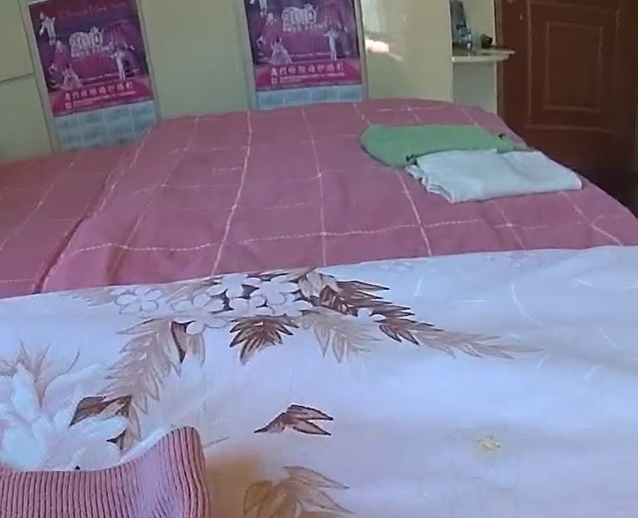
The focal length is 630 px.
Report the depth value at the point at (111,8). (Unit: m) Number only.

1.997

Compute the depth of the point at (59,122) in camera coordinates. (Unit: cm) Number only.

212.8

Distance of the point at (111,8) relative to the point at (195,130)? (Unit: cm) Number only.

78.1

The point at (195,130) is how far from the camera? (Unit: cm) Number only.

158.1

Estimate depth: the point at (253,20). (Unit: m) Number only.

2.082

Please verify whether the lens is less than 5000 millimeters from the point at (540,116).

Yep.

